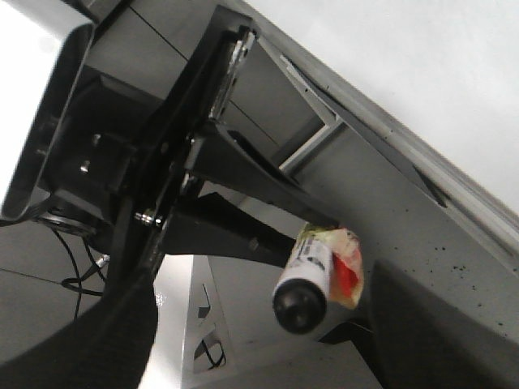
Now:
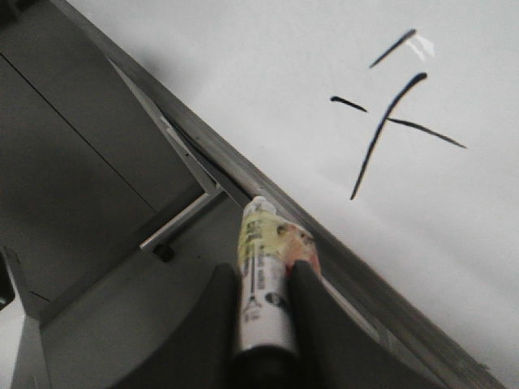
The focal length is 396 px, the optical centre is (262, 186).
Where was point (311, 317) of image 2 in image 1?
on the gripper
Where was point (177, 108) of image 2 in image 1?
[305, 58]
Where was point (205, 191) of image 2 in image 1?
[325, 123]
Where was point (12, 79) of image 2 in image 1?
[150, 38]
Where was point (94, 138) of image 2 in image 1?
hidden
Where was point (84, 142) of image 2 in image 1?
hidden
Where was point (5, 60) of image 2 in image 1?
[143, 21]
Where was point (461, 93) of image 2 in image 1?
out of view
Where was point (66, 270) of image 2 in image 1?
hidden
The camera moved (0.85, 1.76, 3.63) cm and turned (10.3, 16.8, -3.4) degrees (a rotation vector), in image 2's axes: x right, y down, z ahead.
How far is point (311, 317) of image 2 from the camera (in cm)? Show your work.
Same point in image 1: it moves with the camera, so can't triangulate
Depth ≈ 8.4 cm
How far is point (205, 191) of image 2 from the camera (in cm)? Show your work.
Same point in image 1: (325, 123)
Lens distortion: small
With the camera's turn undone = (325, 123) rotated by (-10.3, -16.8, 3.4) degrees = (209, 196)
Shift in y = 196 - 191 = 5 px, too small to triangulate
Depth ≈ 138.7 cm
